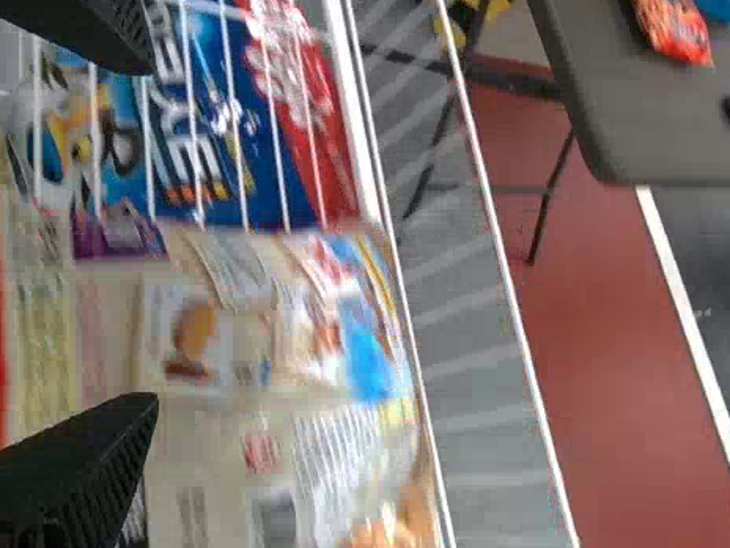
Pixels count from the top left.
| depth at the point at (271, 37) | 38.9 centimetres |
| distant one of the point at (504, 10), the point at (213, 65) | the point at (504, 10) |
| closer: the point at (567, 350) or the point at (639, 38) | the point at (639, 38) |
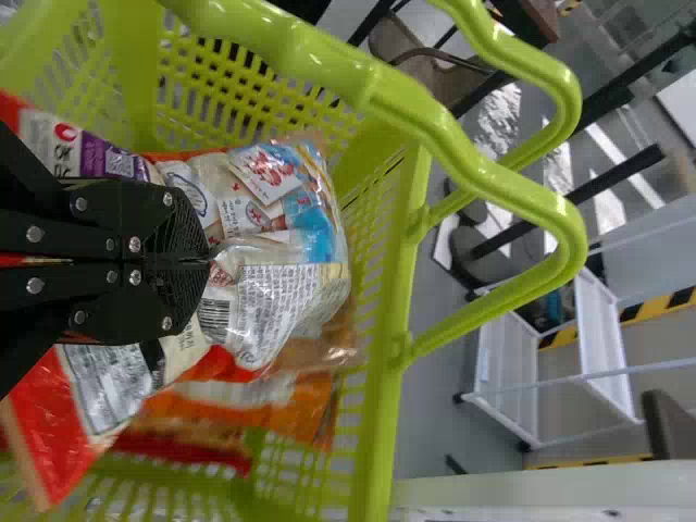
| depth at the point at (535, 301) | 224.4 centimetres |
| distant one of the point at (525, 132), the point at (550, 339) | the point at (525, 132) |
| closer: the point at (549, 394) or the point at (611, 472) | the point at (611, 472) |
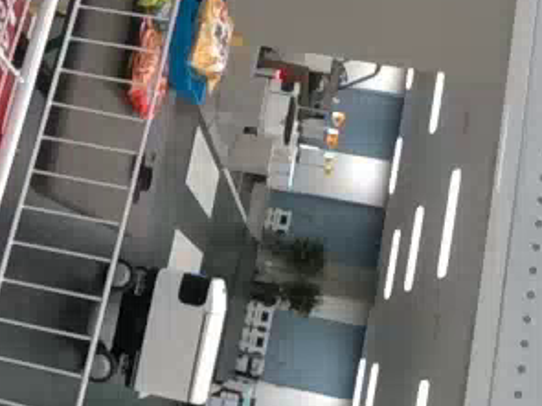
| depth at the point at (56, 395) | 373.2 centimetres |
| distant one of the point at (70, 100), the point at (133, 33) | the point at (133, 33) |
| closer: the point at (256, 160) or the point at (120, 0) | the point at (120, 0) |
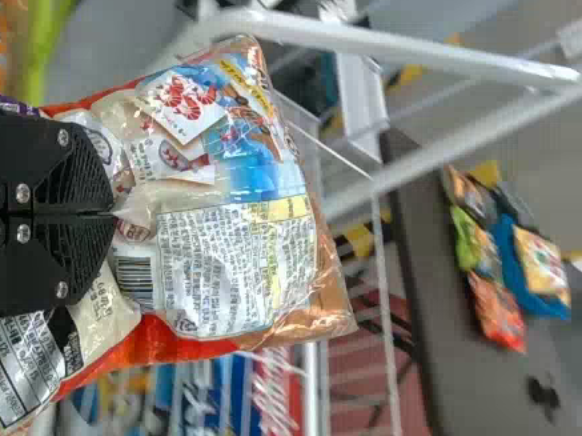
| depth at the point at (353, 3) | 351.3 centimetres |
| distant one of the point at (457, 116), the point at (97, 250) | the point at (457, 116) |
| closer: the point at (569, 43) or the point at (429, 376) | the point at (429, 376) |
